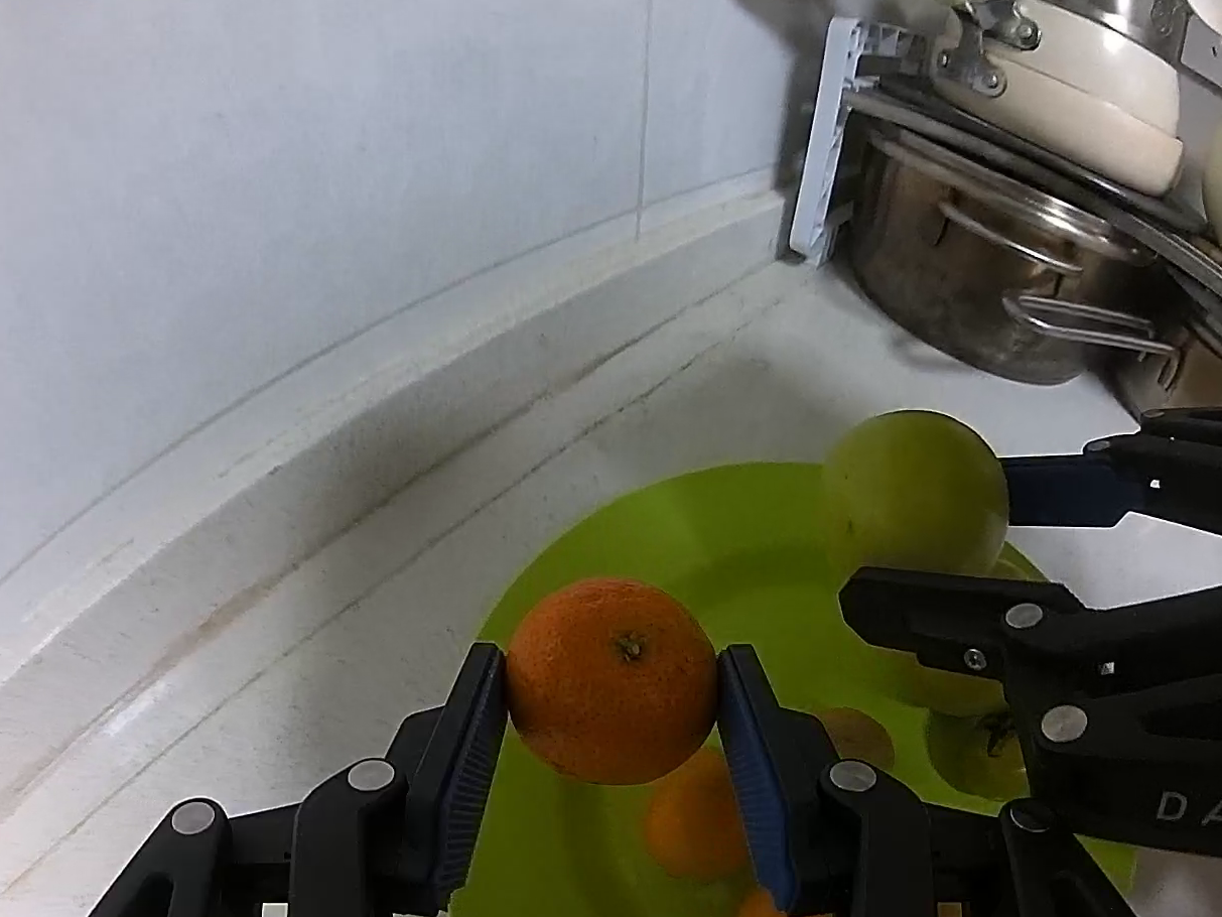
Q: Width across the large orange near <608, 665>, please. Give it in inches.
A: Width-wise, the large orange near <608, 665> comes in at 1.5 in.
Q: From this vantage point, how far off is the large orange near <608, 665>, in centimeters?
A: The camera is separated from the large orange near <608, 665> by 10.3 cm.
